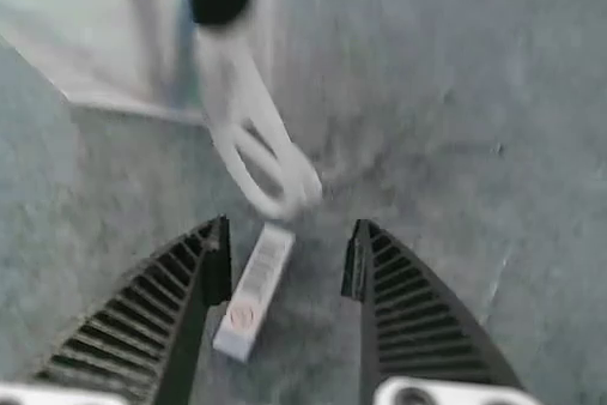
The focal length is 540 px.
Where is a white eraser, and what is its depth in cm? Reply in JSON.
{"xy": [236, 333], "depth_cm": 22.4}
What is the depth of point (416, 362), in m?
0.08
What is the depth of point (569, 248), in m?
0.25
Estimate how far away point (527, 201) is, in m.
0.27
